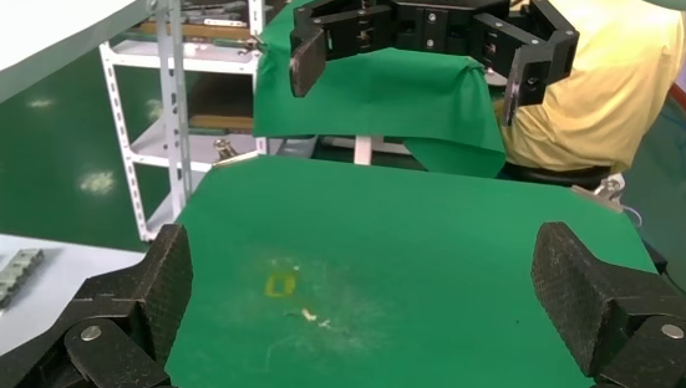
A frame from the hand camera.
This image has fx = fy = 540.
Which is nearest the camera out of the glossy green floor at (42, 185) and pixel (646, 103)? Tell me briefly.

It's pixel (646, 103).

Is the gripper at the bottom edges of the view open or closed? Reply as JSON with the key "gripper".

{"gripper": "open"}

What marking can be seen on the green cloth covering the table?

There is a small yellow, roughly square outline on the cloth, near some pale smudges.

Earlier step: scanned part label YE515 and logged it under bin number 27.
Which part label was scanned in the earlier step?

The part label scanned was YE515.

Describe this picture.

Black gripper fingers are seen over a table covered in green cloth, with another black gripper, a white metal shelf and a person in a yellow top beyond it.

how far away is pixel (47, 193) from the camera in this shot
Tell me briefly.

Estimated at 2.15 m.

